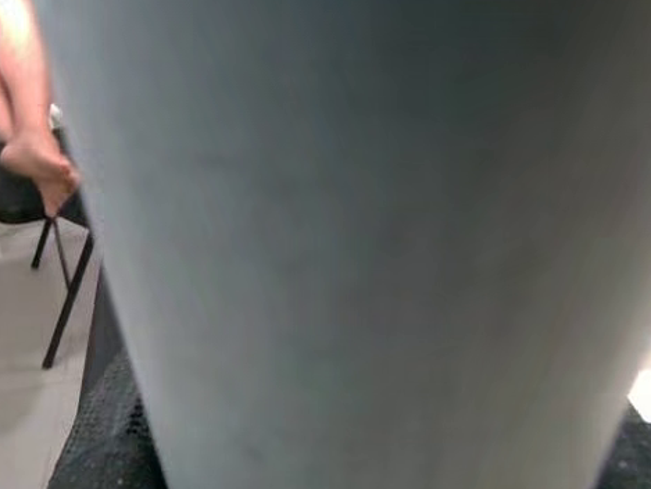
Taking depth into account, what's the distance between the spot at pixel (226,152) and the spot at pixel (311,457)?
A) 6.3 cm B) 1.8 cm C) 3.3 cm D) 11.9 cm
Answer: C) 3.3 cm
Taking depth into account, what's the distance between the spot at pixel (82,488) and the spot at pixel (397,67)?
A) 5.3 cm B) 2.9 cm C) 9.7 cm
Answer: A) 5.3 cm
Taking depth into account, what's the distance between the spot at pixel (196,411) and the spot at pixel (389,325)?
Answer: 2.4 cm
